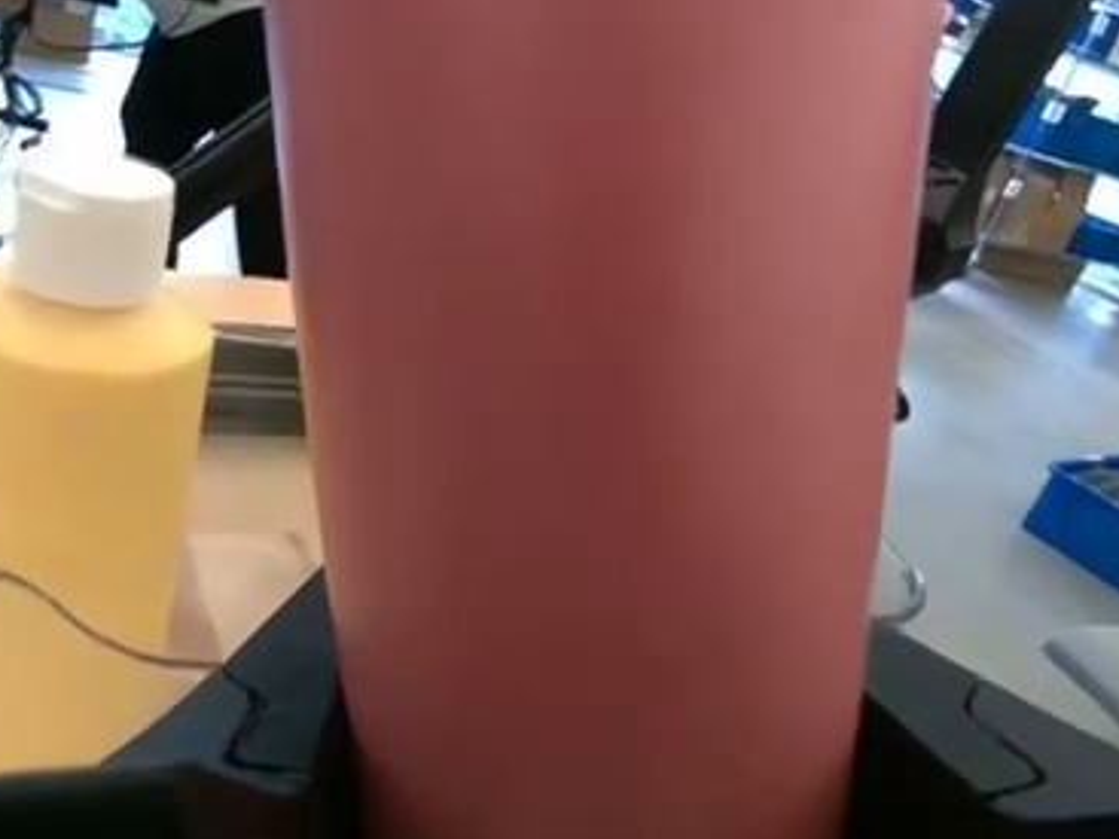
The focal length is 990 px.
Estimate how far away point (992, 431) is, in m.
3.327
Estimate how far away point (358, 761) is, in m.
0.062
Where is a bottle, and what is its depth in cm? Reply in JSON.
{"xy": [602, 398], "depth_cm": 5.6}
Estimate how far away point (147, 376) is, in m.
0.179
